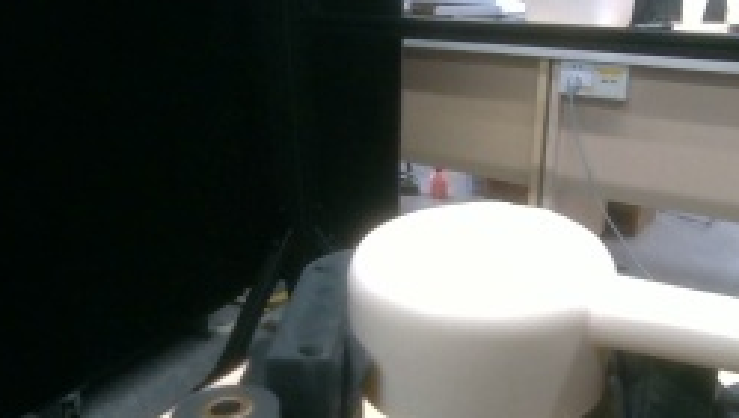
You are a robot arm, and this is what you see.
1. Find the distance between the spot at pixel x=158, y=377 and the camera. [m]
1.49 meters
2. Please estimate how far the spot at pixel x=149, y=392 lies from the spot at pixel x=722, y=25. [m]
1.59 meters
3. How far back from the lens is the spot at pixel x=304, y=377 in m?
0.07 meters
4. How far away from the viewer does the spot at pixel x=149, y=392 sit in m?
1.44 meters
